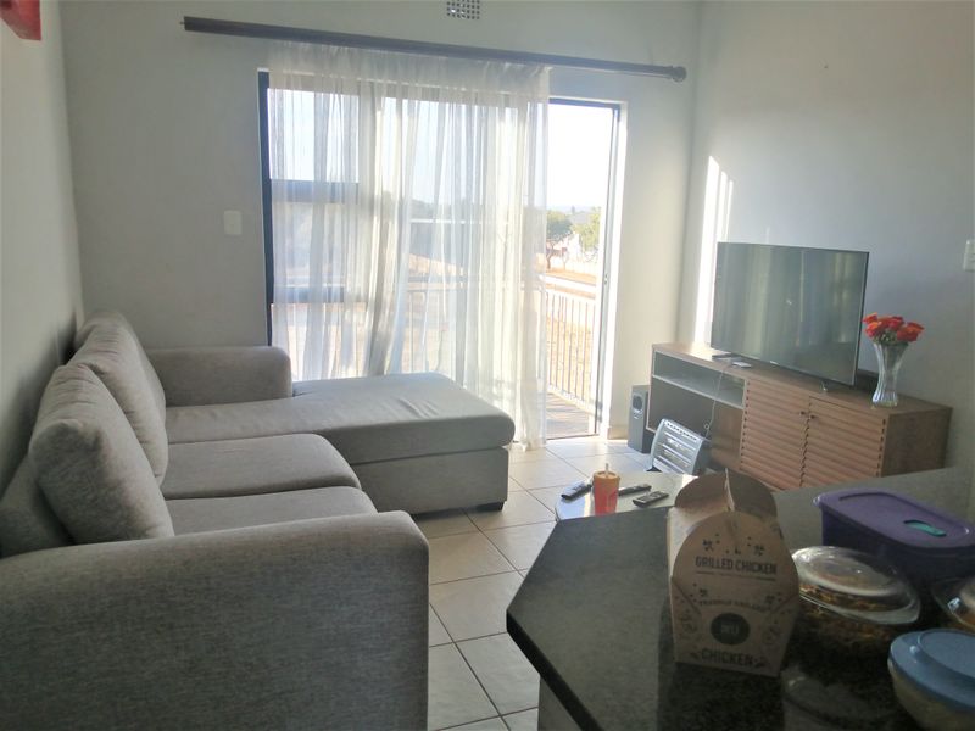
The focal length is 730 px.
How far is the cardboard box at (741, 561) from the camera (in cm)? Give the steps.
Edges: (729, 469), (736, 670)
Physical size ≈ 23.9 cm
Apparent size = √((736 − 729)² + (670 − 469)²) = 201 px
Distance from the camera = focal length × physical size ÷ apparent size = 730 × 23.9 ÷ 201 = 86.8 cm
